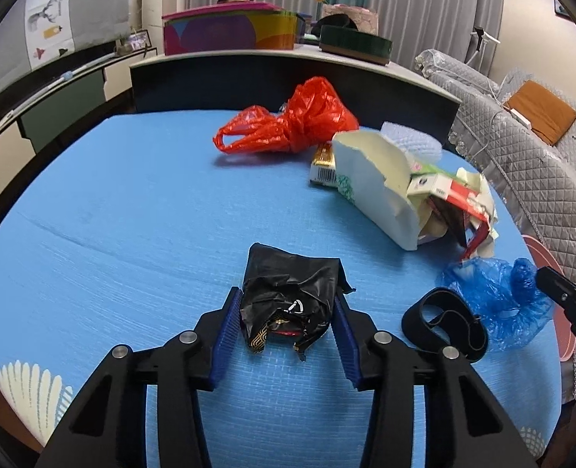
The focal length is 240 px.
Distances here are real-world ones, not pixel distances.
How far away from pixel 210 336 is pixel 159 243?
0.11 m

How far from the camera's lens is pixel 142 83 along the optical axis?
307 millimetres

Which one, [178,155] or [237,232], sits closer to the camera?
[237,232]

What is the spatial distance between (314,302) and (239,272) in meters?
0.07

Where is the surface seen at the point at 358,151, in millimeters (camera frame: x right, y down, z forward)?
(47, -54, 146)

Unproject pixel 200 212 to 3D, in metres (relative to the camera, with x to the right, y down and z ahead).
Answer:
(-0.072, -0.018, 0.186)

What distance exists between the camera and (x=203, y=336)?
7.9 cm

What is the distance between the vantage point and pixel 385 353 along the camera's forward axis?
68 millimetres

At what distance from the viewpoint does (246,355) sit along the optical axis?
119 millimetres

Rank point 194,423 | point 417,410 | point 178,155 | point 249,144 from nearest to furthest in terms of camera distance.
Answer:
point 194,423 → point 417,410 → point 249,144 → point 178,155

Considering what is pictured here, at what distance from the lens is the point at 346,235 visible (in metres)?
0.18

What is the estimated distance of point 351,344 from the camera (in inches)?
3.02

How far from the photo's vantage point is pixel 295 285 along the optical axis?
0.11 meters

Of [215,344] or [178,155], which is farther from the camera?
[178,155]

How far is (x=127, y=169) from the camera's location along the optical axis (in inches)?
8.71

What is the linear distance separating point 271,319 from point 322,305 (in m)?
0.02

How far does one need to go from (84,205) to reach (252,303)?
0.21 metres

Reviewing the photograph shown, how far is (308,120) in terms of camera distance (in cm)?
21.2

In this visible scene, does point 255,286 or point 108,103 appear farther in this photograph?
point 108,103

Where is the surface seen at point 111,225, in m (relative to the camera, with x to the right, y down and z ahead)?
(-0.155, -0.007, 0.167)

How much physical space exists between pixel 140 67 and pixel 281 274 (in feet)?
1.45

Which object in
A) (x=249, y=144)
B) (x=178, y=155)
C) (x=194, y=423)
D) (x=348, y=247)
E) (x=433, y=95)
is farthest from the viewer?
(x=433, y=95)

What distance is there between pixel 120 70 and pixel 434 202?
1.67 metres
